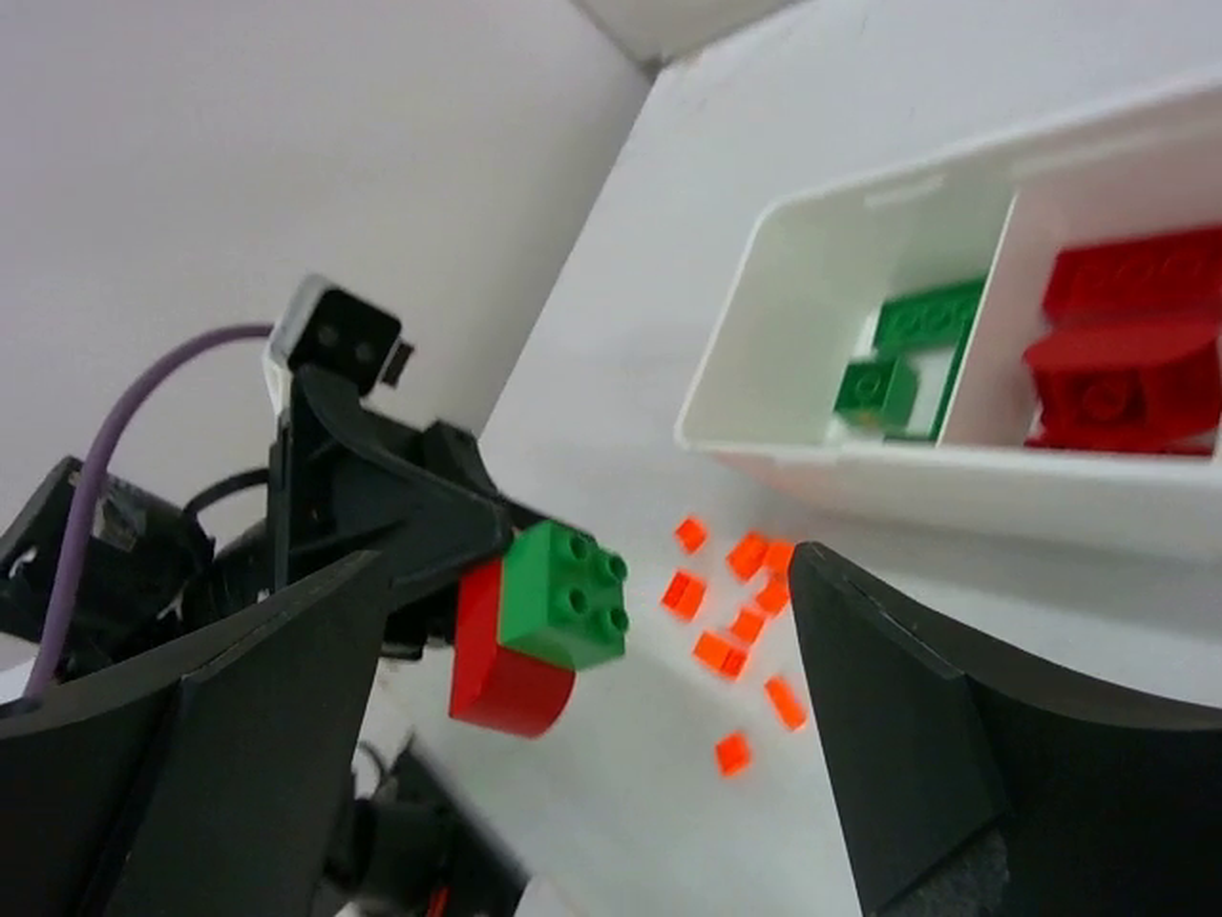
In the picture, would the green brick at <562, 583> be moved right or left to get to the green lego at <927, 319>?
right
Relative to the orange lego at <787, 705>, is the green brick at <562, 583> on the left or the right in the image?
left
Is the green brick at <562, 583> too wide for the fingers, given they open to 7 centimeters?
no
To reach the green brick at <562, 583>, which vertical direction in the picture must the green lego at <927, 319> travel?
down
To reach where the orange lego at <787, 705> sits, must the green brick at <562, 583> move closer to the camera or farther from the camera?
farther
